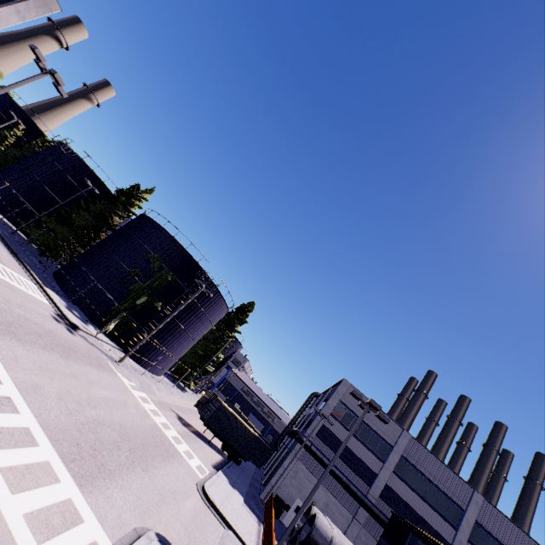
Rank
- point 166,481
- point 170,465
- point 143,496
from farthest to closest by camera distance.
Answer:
point 170,465
point 166,481
point 143,496

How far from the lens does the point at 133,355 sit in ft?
97.3

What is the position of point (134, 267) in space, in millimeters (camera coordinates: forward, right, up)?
(30266, -15275, 520)

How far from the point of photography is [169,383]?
3741cm

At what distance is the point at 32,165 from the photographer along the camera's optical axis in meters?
37.6

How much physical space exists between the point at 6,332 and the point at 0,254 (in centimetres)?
1338

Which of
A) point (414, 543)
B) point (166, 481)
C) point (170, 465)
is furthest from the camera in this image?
point (414, 543)

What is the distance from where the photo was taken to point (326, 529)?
56.8 feet

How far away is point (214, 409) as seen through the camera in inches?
1104

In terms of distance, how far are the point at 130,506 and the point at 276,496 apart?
846 inches

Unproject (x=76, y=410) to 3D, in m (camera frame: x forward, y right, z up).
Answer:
(12.41, -8.94, -6.30)

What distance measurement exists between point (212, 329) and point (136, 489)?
35025 mm

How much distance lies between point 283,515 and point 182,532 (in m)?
20.4

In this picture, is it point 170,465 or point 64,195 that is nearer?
point 170,465

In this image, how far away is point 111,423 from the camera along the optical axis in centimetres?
1422

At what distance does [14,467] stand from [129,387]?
1510cm

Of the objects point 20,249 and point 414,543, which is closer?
point 414,543

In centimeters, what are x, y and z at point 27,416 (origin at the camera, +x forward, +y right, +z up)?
(951, -854, -504)

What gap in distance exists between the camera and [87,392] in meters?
14.8

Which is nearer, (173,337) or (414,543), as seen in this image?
(414,543)

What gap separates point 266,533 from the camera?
18.3m

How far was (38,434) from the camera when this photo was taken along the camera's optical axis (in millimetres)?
9258

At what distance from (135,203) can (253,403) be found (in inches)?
2338
